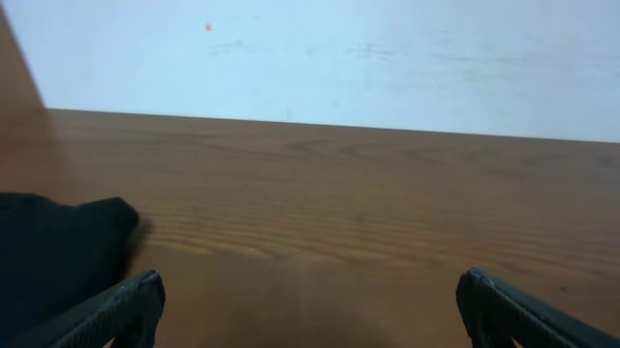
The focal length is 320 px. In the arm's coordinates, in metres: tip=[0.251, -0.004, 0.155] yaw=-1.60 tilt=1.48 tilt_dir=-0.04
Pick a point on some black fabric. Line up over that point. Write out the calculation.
Black fabric: pixel (63, 241)
Where the gripper would land: below the image
Error right in the image ≈ -0.209 m
Error up in the image ≈ 0.138 m
Image right, in the arm's axes = (cos(yaw), sin(yaw)) = (cos(-1.60), sin(-1.60)) = (-0.029, -1.000)
Image up, in the arm's axes = (-sin(yaw), cos(yaw)) = (1.000, -0.029)
Move = error right × image right + error up × image up = -0.209 × (-0.029, -1.000) + 0.138 × (1.000, -0.029) = (0.144, 0.205) m
Goal = tip + move = (0.251, -0.004) + (0.144, 0.205) = (0.395, 0.201) m
Distance to move = √(0.144² + 0.205²) = 0.251 m
Lined up before the move (within 0.02 m)? 0.251 ≥ 0.02, so no
